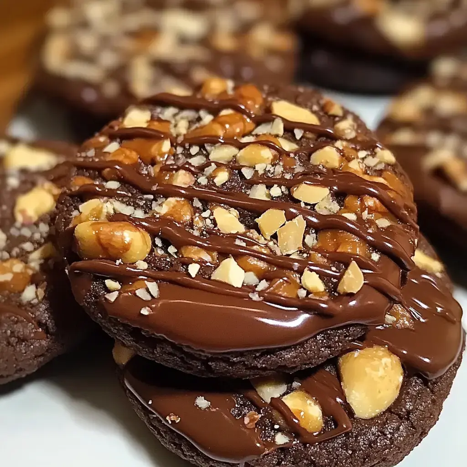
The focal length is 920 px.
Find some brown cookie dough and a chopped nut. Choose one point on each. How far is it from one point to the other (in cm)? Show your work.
Brown cookie dough: pixel (236, 228), depth ~ 19.7 cm
Chopped nut: pixel (112, 241), depth ~ 19.1 cm
Difference across the image ~ 2.6 cm
Depth difference = 19.7 - 19.1 = 0.6 cm
Total distance = sqrt(difference across the image**2 + depth difference**2) = sqrt(2.6**2 + 0.6**2) = 2.7 cm
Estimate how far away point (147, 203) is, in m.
0.20
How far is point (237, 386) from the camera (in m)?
0.20
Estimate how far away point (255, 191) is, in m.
0.20
